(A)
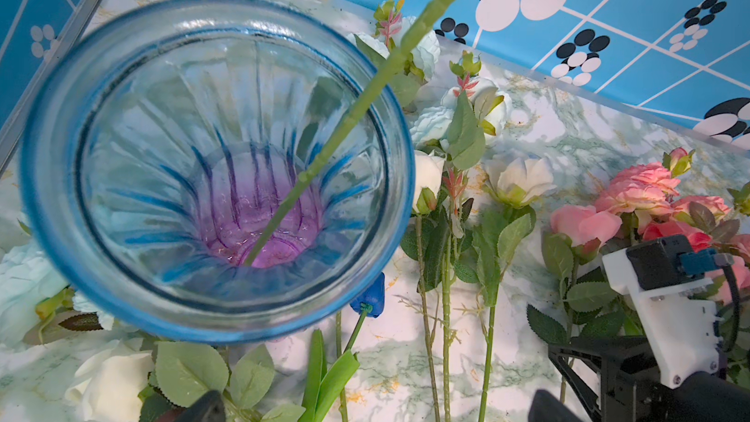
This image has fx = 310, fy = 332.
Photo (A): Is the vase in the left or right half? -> left
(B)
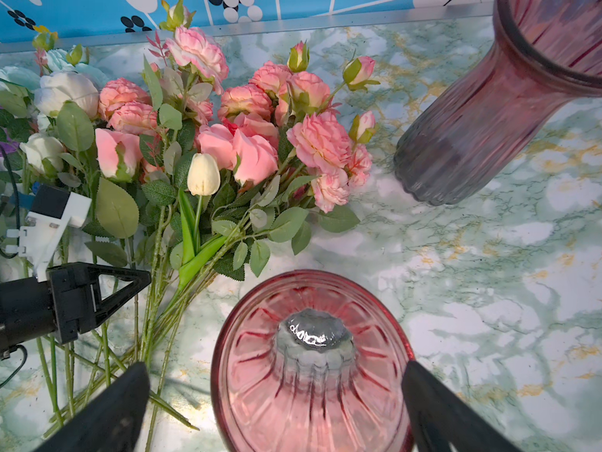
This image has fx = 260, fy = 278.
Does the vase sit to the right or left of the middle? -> right
